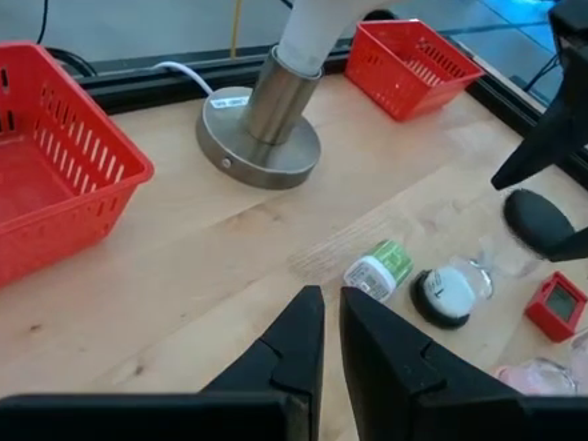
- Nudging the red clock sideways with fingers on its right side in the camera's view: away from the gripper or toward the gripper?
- Toward the gripper
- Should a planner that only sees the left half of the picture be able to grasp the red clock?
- No
